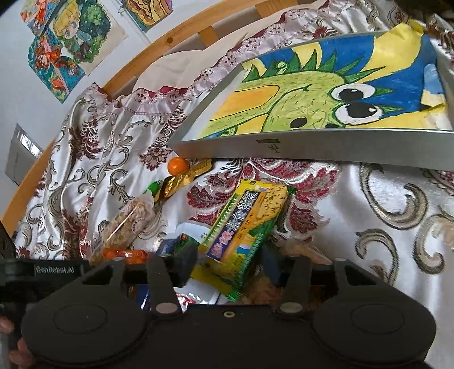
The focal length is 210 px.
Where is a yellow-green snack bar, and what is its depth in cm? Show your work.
Position in the image: (244, 227)
Endpoints: (212, 285), (266, 182)
Apparent size = √((266 − 212)² + (285 − 182)²) = 116 px
Physical size ≈ 10.0 cm
Distance from the camera = focal length × physical size ÷ apparent size = 210 × 10.0 ÷ 116 = 18.1 cm
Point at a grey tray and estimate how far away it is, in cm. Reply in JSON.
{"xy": [312, 145], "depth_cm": 15.6}
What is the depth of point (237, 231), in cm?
17.2
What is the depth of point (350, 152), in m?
0.14
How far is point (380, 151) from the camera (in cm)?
12.0
